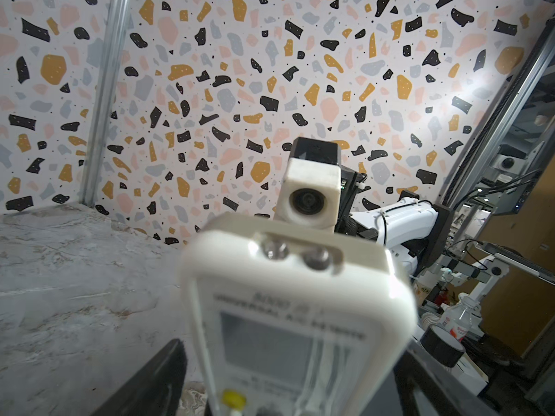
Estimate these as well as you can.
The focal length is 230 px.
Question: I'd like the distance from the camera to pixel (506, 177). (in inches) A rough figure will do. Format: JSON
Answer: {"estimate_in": 23}

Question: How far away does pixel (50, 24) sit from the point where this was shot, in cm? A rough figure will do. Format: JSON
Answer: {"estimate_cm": 56}

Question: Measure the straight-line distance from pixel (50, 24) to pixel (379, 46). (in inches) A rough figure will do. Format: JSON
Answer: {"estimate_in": 31}

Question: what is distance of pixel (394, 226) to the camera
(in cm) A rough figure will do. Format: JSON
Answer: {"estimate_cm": 35}

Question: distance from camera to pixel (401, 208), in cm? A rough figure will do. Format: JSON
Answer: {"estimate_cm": 39}

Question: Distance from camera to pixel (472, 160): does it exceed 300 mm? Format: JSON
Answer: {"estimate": true}

